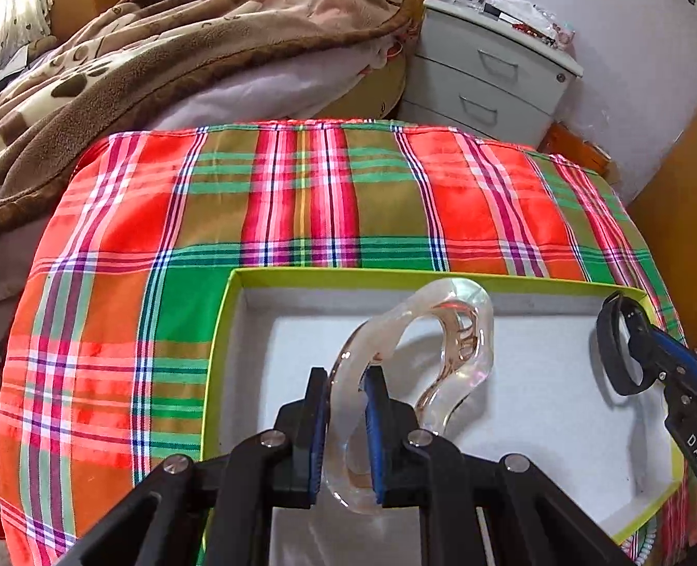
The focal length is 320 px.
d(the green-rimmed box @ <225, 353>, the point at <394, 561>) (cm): 11.5
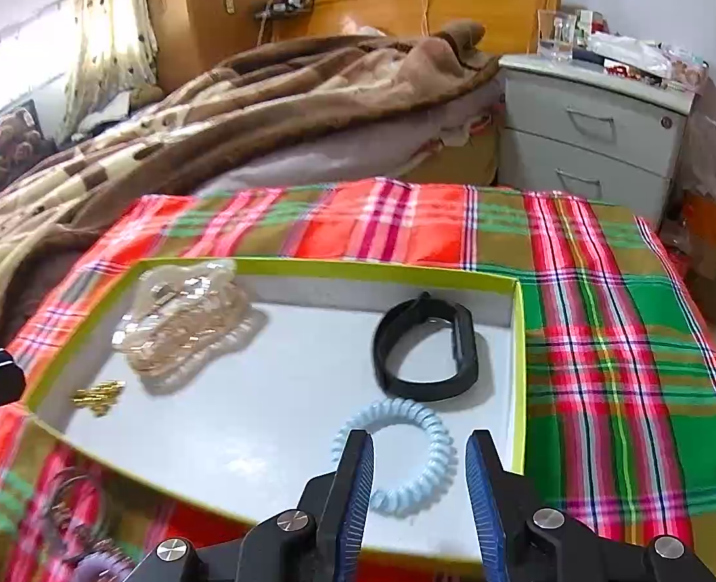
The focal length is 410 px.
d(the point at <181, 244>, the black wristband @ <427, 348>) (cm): 26.1
